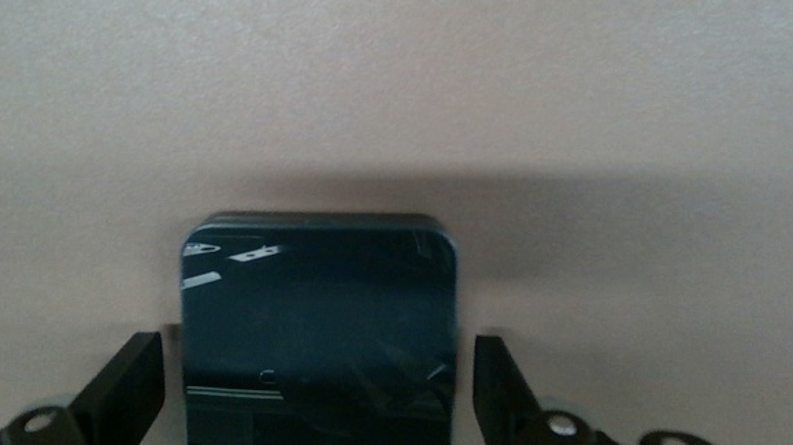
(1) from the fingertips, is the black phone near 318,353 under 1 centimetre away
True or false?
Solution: false
